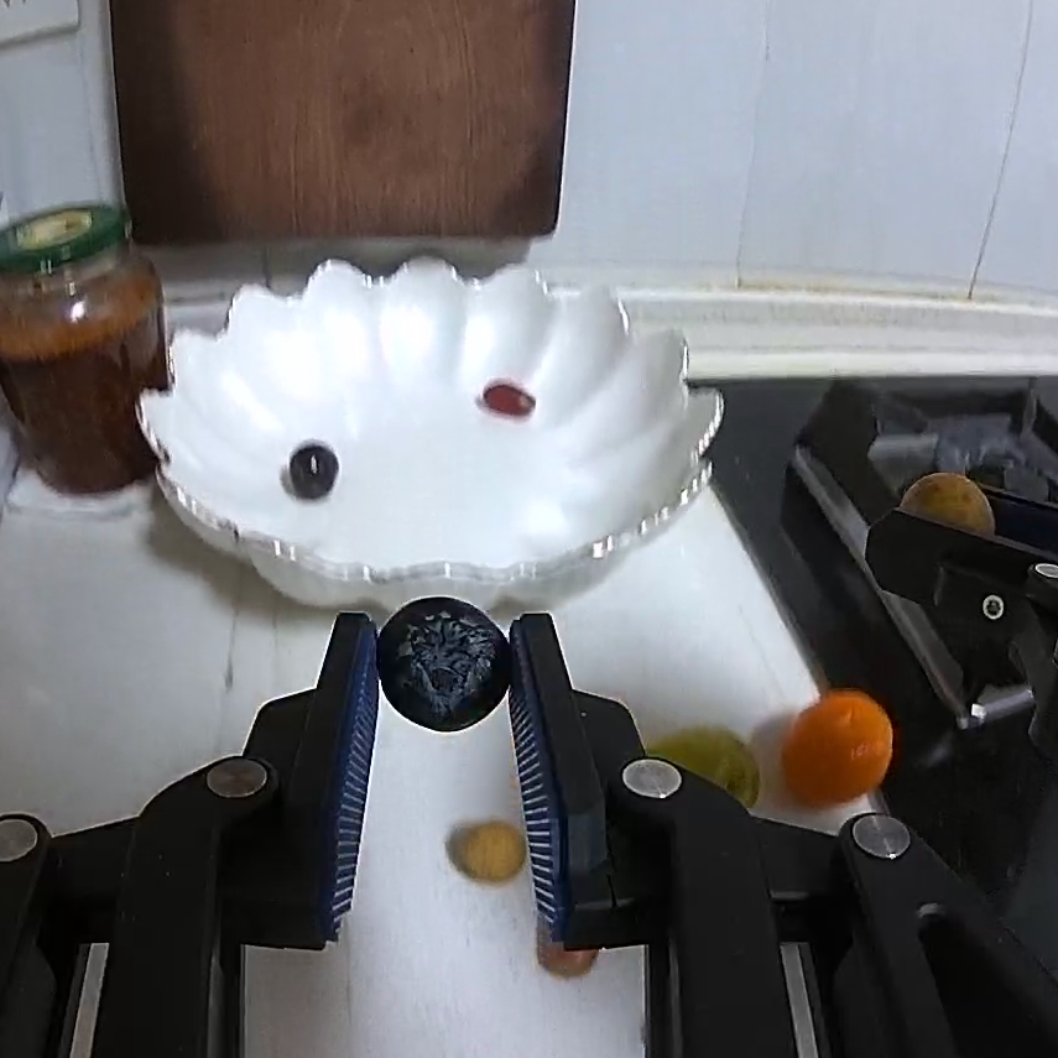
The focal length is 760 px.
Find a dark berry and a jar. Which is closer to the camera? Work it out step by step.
Dark berry: at (446, 666), depth ≈ 11.5 cm
Jar: at (74, 356), depth ≈ 33.9 cm
Depths: 11.5 < 33.9
Answer: dark berry
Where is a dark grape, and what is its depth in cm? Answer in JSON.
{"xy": [312, 468], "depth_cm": 37.9}
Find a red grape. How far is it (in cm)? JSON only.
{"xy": [507, 400], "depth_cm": 44.8}
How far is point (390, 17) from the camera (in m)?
0.379
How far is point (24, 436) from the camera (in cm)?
37.5
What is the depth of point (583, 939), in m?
0.063
